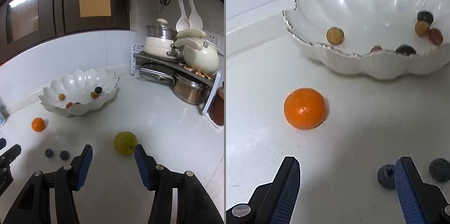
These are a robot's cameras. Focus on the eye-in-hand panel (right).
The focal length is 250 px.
Question: the mandarin orange seen at column 305, row 108, width
Answer in cm.
Answer: 4.7 cm

Question: How far off is the mandarin orange seen at column 305, row 108 from whoever took this picture in cm?
Answer: 25.1 cm

Question: Find the distance between the scalloped white bowl seen at column 387, row 66 and the camera. Answer in cm.
Answer: 25.2 cm

